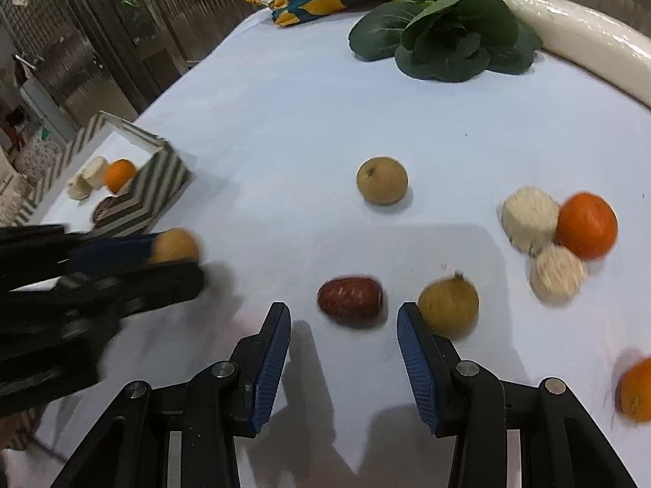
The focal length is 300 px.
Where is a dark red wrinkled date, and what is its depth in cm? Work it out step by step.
Position in the image: (345, 297)
Edges: (317, 298), (381, 298)
Size in the image = 381 − 317 = 64 px
Physical size ≈ 2.6 cm
Depth = focal length × physical size / size in the image = 300 × 2.6 / 64 = 12.2 cm
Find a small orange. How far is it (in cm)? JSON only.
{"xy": [587, 219], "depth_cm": 9.9}
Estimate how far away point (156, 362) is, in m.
0.135
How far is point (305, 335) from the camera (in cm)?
13.0
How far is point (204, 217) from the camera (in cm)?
17.8
